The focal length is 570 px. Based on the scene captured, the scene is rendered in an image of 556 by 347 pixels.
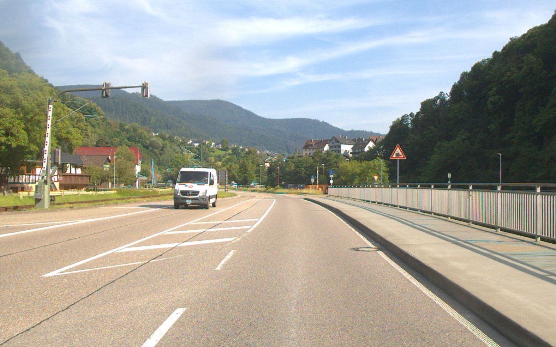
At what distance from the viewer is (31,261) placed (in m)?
10.8

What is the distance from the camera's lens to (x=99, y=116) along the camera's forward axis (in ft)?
142

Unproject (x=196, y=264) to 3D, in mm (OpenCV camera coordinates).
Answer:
(-1504, 1612, 10664)

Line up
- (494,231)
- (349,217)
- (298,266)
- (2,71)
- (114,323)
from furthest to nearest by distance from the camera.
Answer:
(2,71)
(349,217)
(494,231)
(298,266)
(114,323)

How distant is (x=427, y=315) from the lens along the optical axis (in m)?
6.57

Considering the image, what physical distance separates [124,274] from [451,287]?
5.19m

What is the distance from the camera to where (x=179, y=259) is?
11288 mm

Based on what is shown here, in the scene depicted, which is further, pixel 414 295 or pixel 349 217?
pixel 349 217

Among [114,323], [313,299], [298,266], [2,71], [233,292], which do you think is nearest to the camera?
[114,323]

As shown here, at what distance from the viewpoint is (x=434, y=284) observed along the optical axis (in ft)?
28.3

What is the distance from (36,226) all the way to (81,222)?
209cm

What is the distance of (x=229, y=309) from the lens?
6907mm

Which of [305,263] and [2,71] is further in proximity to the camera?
[2,71]

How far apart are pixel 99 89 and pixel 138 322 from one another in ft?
82.1

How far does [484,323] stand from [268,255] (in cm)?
632

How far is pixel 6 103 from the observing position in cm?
5442

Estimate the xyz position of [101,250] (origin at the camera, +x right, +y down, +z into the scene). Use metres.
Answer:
(-3.80, 1.59, 12.51)

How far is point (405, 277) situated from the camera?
30.5 feet

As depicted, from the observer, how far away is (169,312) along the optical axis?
6.78m

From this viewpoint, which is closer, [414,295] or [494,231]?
[414,295]

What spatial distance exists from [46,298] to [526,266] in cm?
704

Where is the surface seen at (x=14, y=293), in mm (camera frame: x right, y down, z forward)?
(-3560, 1545, 7874)

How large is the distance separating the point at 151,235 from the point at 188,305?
9247mm
